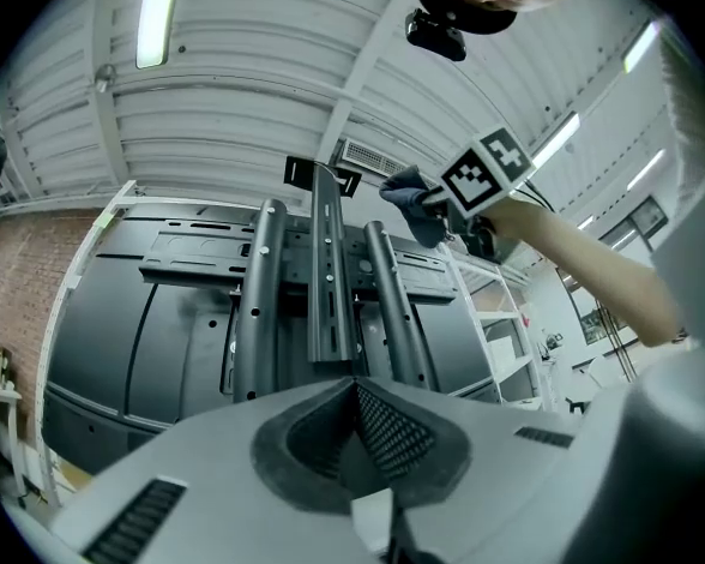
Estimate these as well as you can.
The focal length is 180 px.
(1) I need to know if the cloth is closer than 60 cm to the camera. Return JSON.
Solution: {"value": true}
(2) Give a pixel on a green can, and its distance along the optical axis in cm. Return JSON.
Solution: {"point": null, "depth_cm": null}
